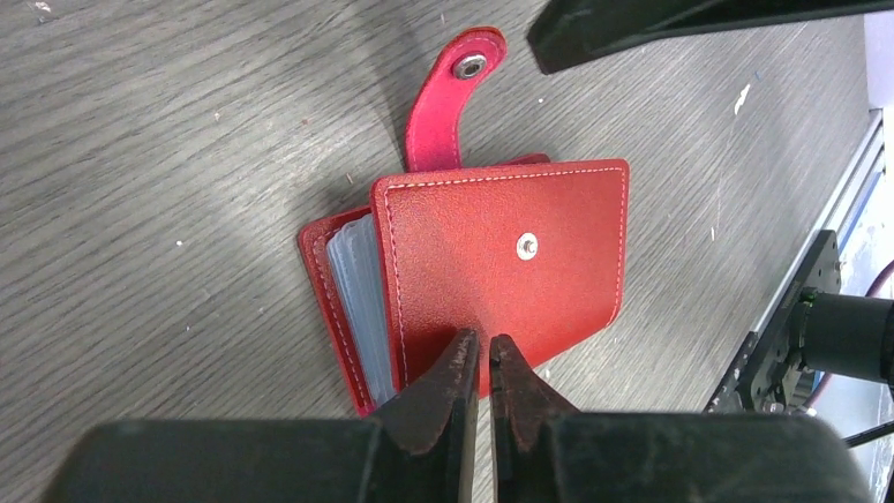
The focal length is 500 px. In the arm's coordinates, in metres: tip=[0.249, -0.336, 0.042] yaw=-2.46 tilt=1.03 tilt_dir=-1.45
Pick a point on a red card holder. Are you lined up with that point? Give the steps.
Red card holder: at (457, 216)
Going straight down, the gripper lands at: (427, 328)
Offset right in the image ≈ -0.011 m, after correcting for the viewing angle (in raw pixels, the point is right of the landing spot)
Offset up in the image ≈ 0.036 m
Image right, in the arm's axes = (cos(yaw), sin(yaw)) = (cos(-2.46), sin(-2.46)) = (-0.777, -0.630)
Image up, in the arm's axes = (-sin(yaw), cos(yaw)) = (0.630, -0.777)
Move = offset right · image right + offset up · image up = -0.011 · (-0.777, -0.630) + 0.036 · (0.630, -0.777) = (0.031, -0.021) m
New position = tip + move = (0.249, -0.336) + (0.031, -0.021) = (0.280, -0.357) m
Length of the move = √(0.031² + (-0.021)²) = 0.037 m
Lined up (within 0.02 m)? 0.037 ≥ 0.02, so no
